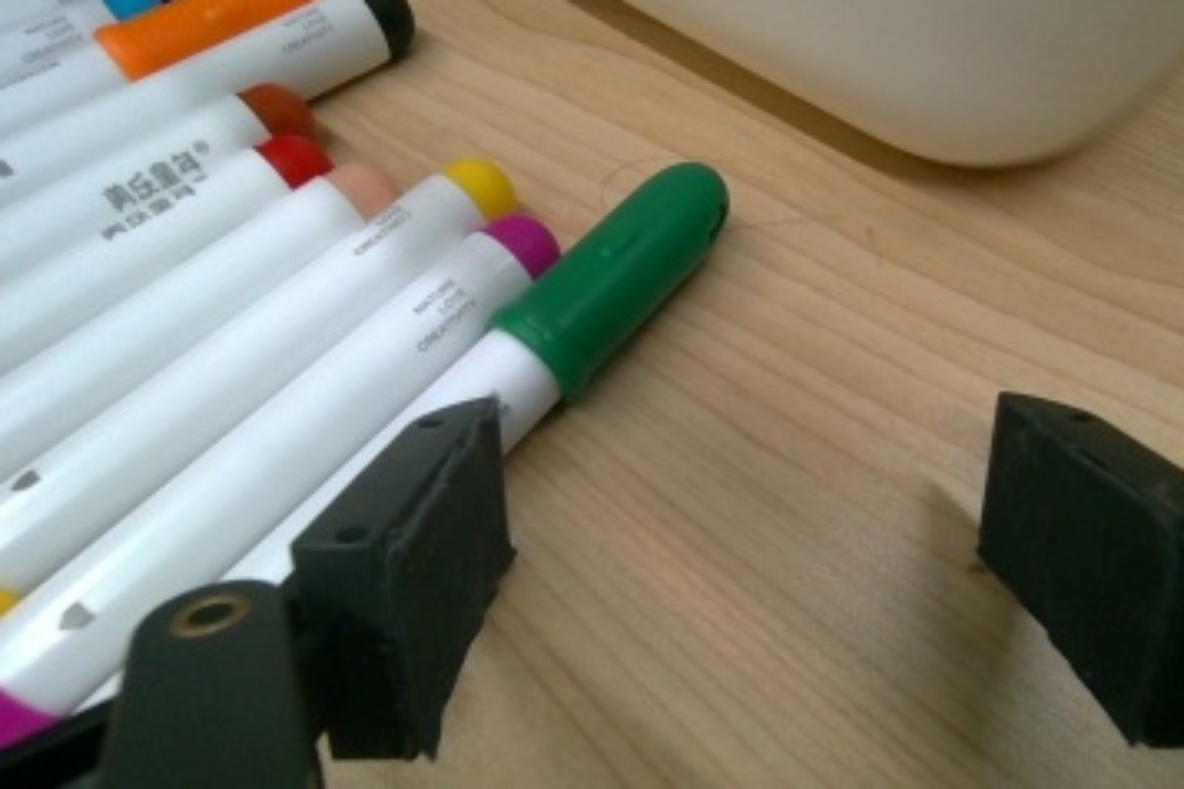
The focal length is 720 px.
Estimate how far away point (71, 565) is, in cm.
9.0
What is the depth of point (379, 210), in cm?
12.4
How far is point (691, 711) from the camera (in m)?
0.093
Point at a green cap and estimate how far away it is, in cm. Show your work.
Position in the image: (641, 253)
Edges: (588, 233), (658, 303)
Size in the image = sqrt((658 - 588)^2 + (303 - 233)^2) = 99 px
True size: about 1.6 cm
Depth = focal length * true size / size in the image = 720 * 1.6 / 99 = 11.6 cm
